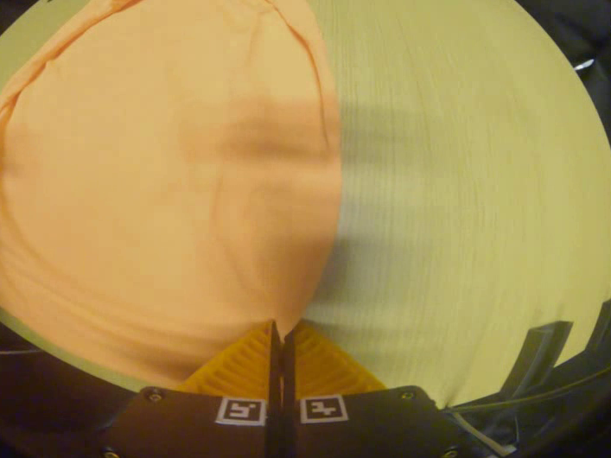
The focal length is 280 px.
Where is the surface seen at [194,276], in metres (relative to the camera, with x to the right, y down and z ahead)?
(-0.062, 0.031, 0.147)

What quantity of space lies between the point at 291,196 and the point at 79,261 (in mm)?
152

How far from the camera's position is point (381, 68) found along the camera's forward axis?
0.17 m

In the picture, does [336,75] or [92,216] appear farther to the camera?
[336,75]

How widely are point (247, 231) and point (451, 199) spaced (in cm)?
12.6

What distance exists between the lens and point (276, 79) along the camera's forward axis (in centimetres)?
15.7

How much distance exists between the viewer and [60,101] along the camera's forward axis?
14.6 cm

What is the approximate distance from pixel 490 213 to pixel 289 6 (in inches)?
9.75

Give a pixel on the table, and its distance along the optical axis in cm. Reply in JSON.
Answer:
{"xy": [468, 174], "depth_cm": 16.1}

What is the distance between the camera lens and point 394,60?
17.1 centimetres

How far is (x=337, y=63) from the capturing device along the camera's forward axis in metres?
0.17

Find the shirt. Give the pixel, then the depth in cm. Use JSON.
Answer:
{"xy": [157, 163], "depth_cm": 15.0}

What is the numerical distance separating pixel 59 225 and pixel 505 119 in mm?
362

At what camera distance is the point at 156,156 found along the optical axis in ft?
0.49

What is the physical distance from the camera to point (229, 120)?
15.3 cm

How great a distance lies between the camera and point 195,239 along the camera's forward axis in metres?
0.15

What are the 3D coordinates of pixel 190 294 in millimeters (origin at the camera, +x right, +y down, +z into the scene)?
(-65, 44, 147)

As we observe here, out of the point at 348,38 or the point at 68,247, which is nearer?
the point at 68,247
